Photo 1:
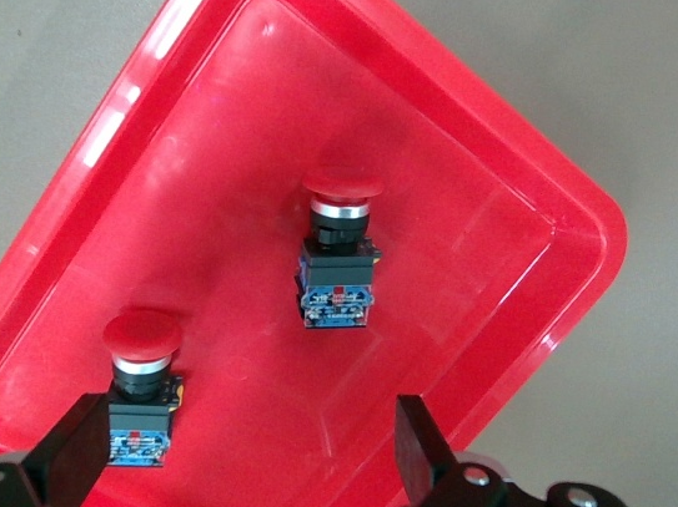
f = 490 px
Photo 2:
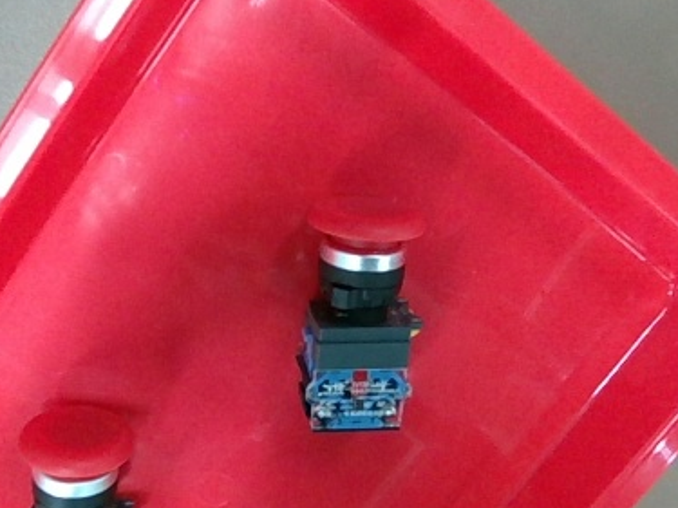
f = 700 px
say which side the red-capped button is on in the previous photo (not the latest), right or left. left
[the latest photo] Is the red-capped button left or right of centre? left
